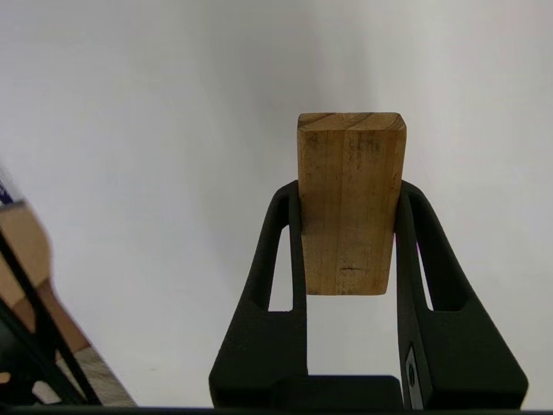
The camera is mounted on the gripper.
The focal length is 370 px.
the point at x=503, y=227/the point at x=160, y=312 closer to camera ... the point at x=503, y=227
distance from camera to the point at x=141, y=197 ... 10.5 inches
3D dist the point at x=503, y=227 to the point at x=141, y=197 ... 10.3 inches
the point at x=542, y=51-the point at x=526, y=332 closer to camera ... the point at x=542, y=51
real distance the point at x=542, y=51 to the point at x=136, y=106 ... 9.8 inches
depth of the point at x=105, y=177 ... 10.4 inches
